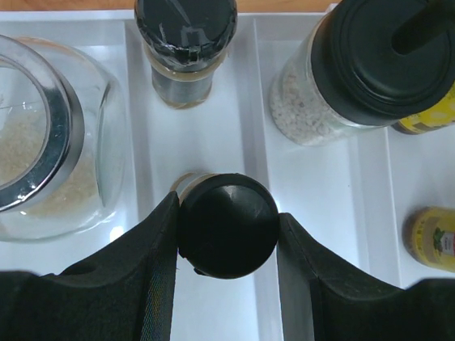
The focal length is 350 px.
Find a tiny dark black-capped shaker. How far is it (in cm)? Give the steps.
Position in the image: (186, 11)
Endpoints: (145, 42), (229, 42)
Span in the image = 229 - 145 = 84 px
Actual span ≈ 3.3 cm
Distance from the camera = focal length × actual span / span in the image = 350 × 3.3 / 84 = 13.8 cm
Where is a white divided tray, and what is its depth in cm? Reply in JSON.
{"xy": [350, 185], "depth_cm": 26.0}
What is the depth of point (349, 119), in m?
0.17
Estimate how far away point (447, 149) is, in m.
0.28
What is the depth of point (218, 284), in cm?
24.1
